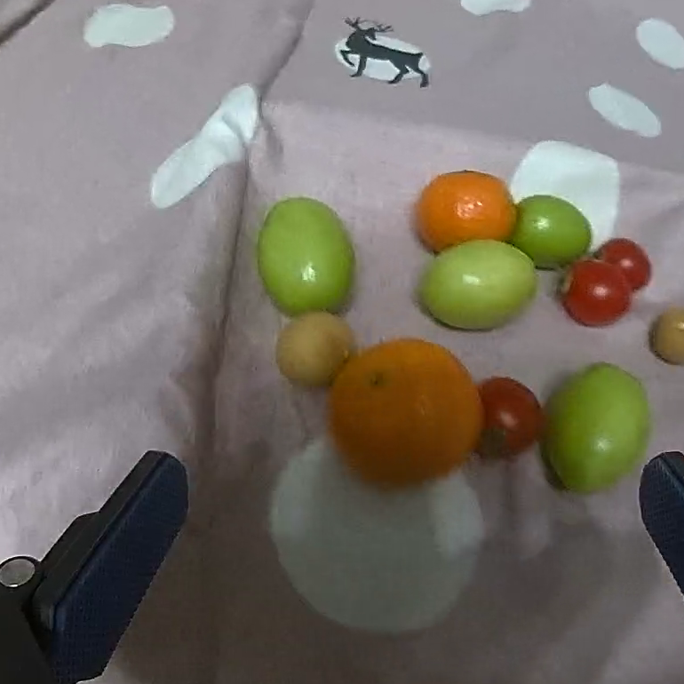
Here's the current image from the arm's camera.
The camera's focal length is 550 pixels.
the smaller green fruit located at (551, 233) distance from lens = 0.242 meters
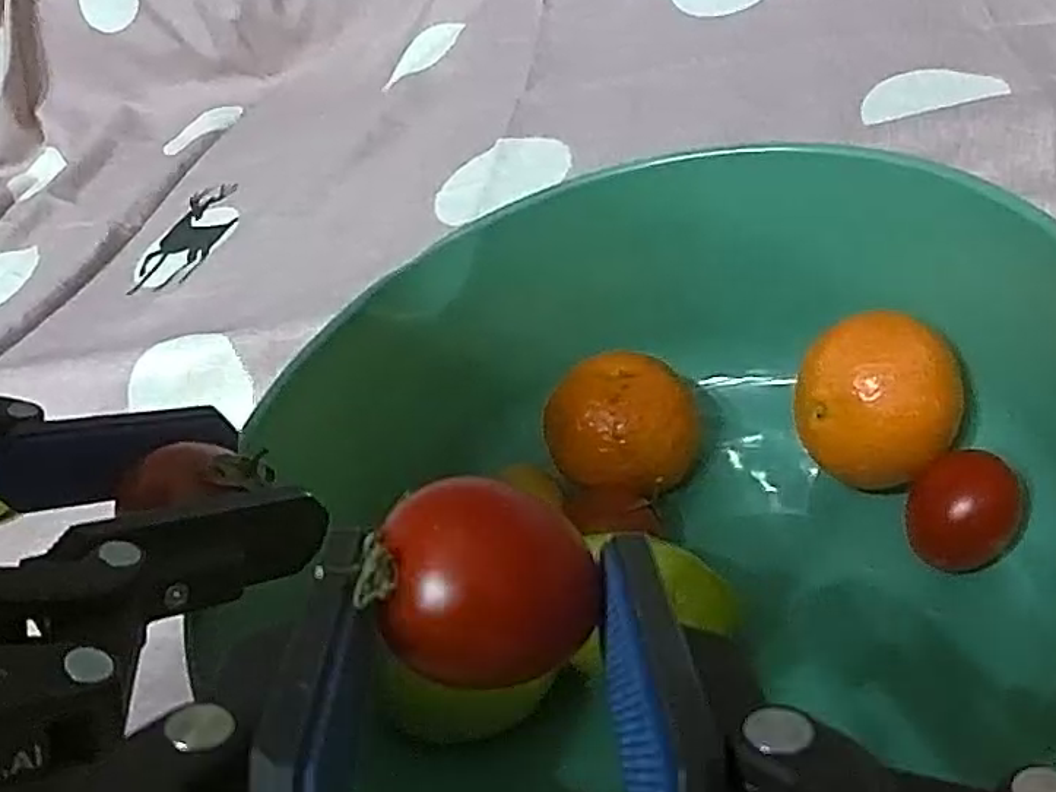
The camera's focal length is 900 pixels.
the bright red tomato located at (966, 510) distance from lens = 0.187 meters
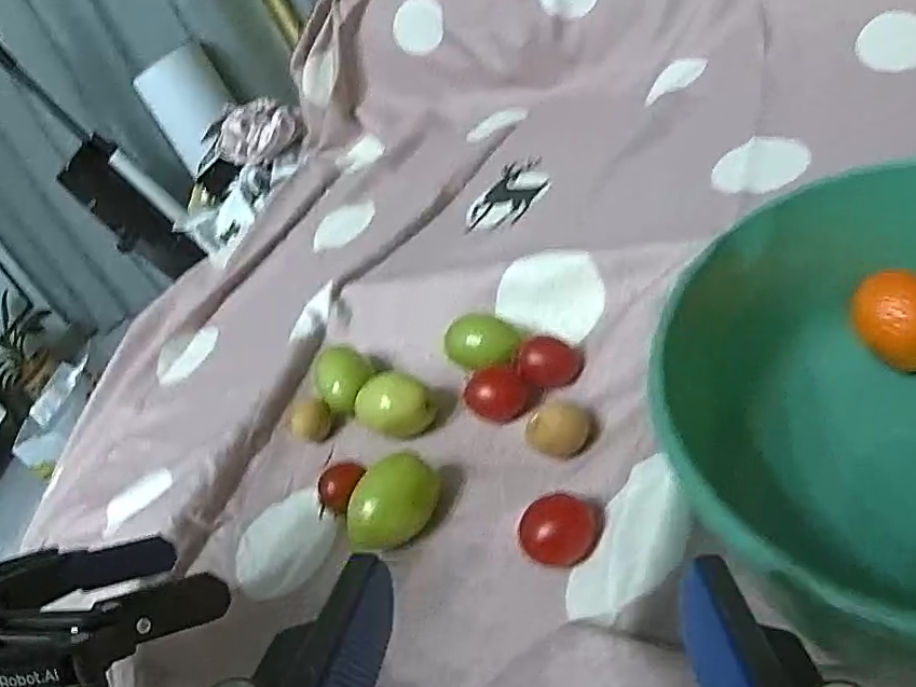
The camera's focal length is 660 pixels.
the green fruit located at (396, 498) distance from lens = 0.286 meters
